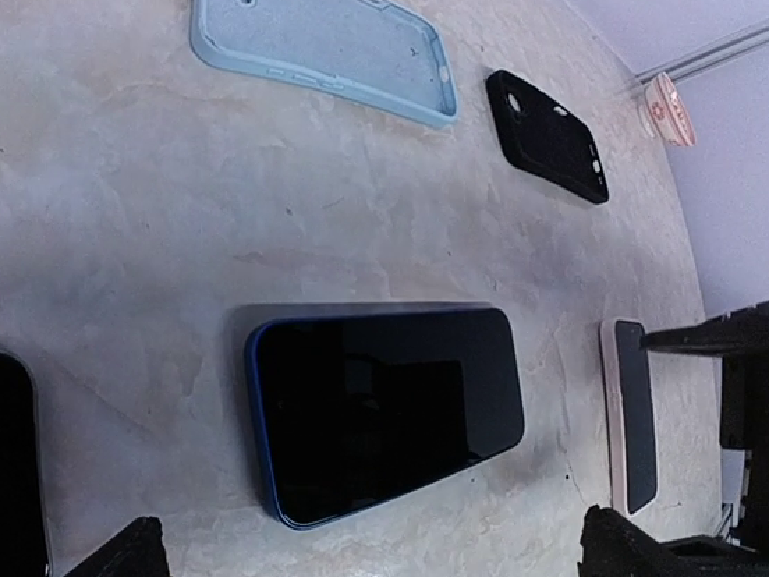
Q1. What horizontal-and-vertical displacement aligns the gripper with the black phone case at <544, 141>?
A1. You'd go 13.0 cm right and 4.7 cm up.

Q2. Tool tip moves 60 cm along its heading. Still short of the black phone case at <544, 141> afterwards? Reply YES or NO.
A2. NO

